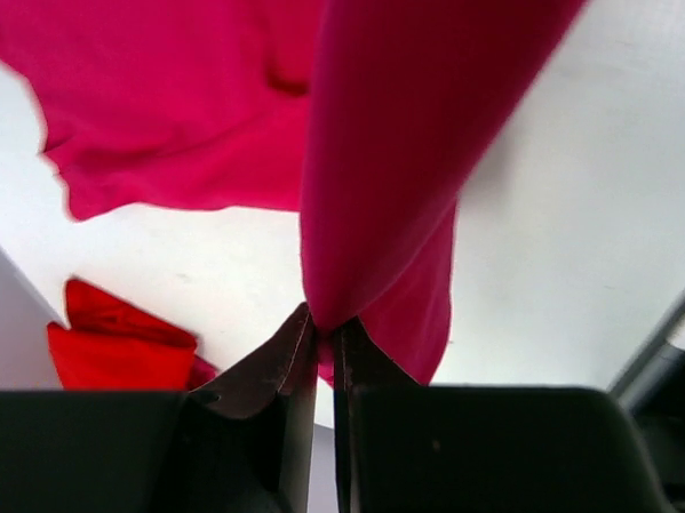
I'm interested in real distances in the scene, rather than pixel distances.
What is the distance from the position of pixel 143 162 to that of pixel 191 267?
0.14 metres

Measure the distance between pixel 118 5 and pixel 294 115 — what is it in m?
0.12

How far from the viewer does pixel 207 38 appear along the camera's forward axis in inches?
10.08

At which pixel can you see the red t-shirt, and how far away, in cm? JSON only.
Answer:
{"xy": [116, 345], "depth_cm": 53.9}

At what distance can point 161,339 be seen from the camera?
21.70 inches

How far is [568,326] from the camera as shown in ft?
1.09

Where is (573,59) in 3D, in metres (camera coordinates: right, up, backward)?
(0.107, 0.091, -0.205)

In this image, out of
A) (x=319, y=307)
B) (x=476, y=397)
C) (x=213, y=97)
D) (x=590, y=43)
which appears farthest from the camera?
(x=213, y=97)

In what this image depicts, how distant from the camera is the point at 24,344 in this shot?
2.164ft

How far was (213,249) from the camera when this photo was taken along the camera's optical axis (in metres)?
0.41

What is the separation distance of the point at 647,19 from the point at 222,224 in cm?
31.0

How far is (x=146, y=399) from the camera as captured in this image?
0.126ft

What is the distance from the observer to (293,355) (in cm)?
9.6

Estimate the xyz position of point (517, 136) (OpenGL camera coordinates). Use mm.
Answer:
(95, 65, -240)

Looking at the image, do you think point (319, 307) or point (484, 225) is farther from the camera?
point (484, 225)

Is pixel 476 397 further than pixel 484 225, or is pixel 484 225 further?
pixel 484 225

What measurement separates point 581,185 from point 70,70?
0.34m

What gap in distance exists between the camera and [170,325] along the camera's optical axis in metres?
0.56
